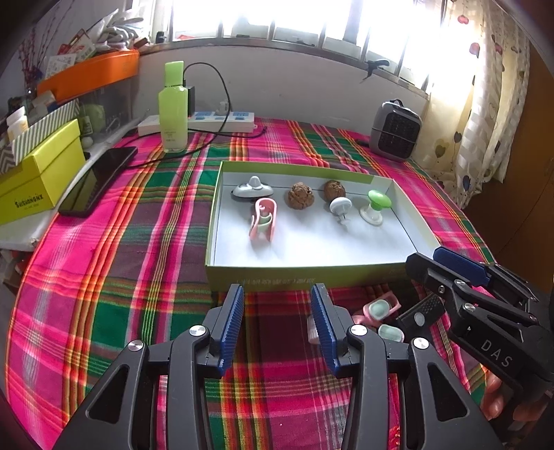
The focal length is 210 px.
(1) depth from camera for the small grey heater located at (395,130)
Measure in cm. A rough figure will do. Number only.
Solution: 38
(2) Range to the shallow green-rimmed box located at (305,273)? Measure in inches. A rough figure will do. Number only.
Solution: 6
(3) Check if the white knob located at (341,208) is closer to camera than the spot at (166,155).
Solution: yep
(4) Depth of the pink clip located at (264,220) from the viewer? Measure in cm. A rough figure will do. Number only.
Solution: 21
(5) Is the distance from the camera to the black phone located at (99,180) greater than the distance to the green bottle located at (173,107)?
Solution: nope
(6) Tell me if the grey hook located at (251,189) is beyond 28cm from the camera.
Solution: nope
